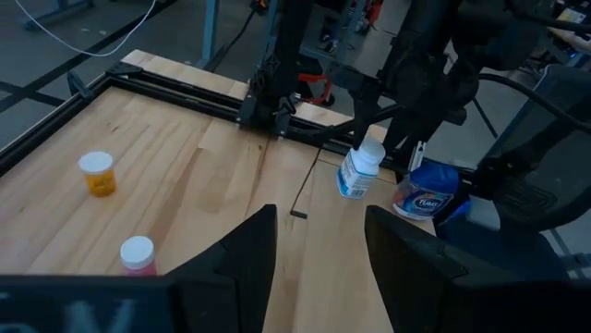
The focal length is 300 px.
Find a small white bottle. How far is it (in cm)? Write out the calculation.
Pixel: (357, 171)
Edge pixels: (342, 195), (376, 141)
Size in the image = sqrt((376 - 342)^2 + (195 - 141)^2) = 64 px
Real size ≈ 9.2 cm
Depth = focal length * real size / size in the image = 300 * 9.2 / 64 = 43.1 cm
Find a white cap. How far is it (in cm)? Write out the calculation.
Pixel: (136, 251)
Edge pixels: (137, 236), (137, 268)
Size in the image = 268 - 236 = 32 px
Real size ≈ 4.1 cm
Depth = focal length * real size / size in the image = 300 * 4.1 / 32 = 38.4 cm
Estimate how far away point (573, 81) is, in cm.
84.5
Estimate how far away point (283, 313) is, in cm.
45.5
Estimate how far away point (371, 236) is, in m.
0.10
